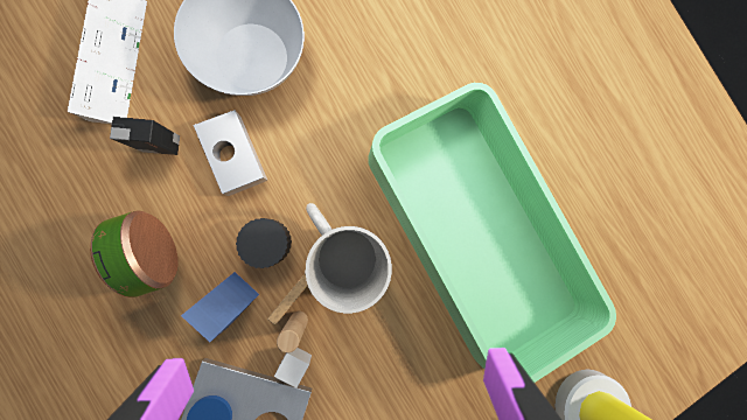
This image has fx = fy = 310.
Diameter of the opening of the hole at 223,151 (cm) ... 2.5
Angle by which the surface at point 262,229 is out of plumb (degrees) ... 90
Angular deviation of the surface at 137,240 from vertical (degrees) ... 0
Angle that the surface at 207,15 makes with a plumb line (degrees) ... 31
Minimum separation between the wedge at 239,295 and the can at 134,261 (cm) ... 3.4
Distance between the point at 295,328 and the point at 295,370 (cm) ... 6.8
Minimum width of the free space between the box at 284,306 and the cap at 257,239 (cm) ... 3.0
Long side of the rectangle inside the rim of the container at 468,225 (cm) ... 30.5
